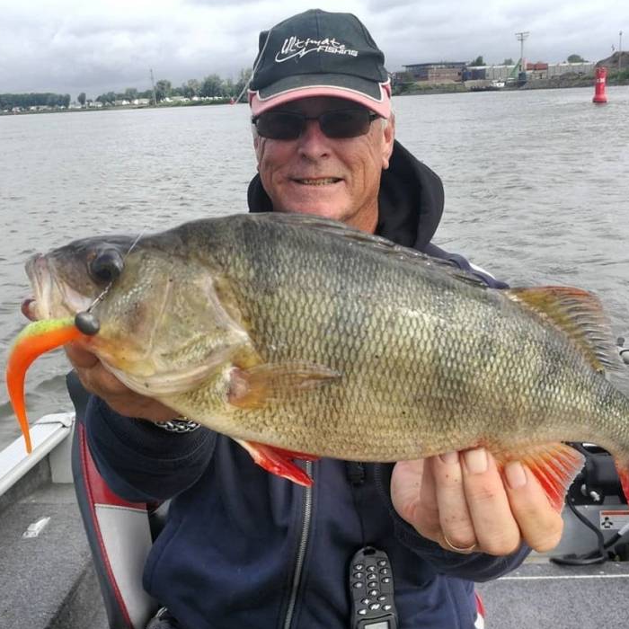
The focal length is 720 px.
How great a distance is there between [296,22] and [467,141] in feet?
96.7

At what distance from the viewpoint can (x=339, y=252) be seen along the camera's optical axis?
1.82m

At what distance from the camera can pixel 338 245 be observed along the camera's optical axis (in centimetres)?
183

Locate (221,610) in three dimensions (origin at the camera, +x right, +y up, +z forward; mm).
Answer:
(-311, -989, 2394)

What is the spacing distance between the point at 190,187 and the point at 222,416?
20986 millimetres

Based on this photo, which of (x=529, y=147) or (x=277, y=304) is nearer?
(x=277, y=304)

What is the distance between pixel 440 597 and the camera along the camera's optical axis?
96.5 inches

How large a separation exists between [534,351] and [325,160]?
4.41 feet

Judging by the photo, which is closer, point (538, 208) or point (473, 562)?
point (473, 562)

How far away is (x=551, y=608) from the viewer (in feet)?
10.9

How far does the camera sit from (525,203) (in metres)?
17.9

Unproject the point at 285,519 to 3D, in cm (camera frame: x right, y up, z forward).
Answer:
(-10, -68, 237)

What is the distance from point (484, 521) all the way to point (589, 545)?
2615 millimetres

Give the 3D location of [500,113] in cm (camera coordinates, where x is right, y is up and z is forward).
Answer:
(1289, 1388, 4989)

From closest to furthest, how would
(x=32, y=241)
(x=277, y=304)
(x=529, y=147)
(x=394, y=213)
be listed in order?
(x=277, y=304) → (x=394, y=213) → (x=32, y=241) → (x=529, y=147)

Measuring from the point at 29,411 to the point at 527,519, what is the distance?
7527 millimetres

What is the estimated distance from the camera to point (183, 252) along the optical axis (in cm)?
181

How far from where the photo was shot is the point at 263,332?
1.75 m

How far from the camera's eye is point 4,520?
3989mm

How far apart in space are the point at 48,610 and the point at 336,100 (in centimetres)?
251

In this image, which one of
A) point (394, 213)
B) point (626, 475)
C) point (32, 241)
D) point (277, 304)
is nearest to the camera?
point (277, 304)

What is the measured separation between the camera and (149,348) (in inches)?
69.0

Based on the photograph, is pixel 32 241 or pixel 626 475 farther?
pixel 32 241
